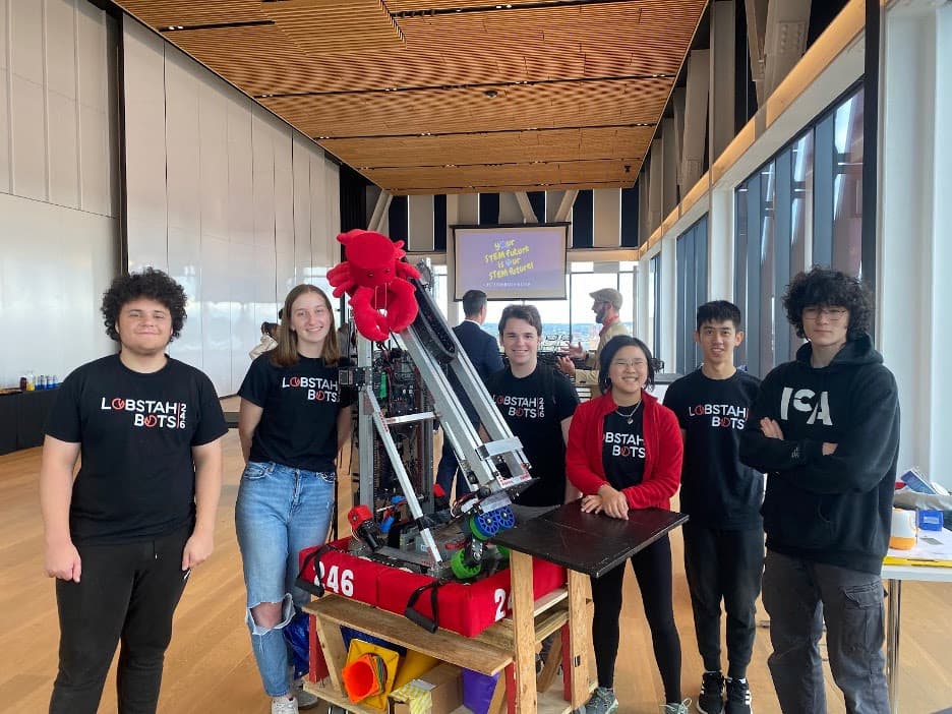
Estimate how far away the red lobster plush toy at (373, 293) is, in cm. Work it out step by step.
Edge pixels: (373, 231), (373, 342)
Actual size ≈ 29.1 cm
Size in pixels = 342 - 231 = 111 px
Focal length ≈ 640 px
Distance from the camera = focal length · actual size / size in pixels = 640 · 29.1 / 111 = 167.8 cm
